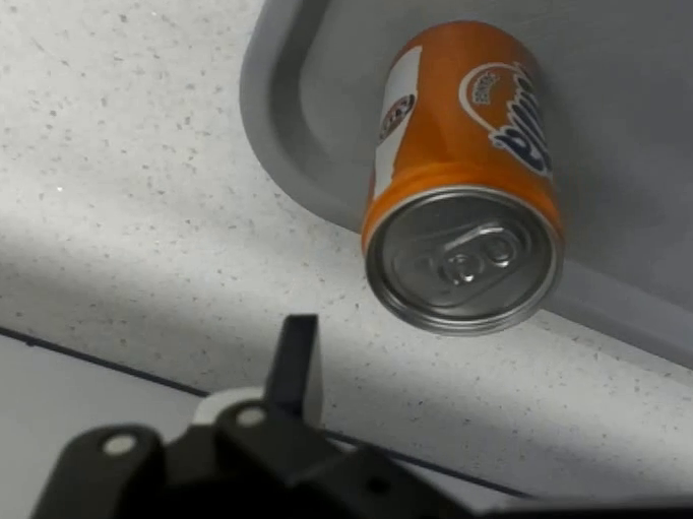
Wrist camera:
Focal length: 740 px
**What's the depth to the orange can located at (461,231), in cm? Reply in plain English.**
The range from the camera to the orange can located at (461,231) is 19.7 centimetres.

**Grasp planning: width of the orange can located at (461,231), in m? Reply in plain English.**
The orange can located at (461,231) measures 0.051 metres across.

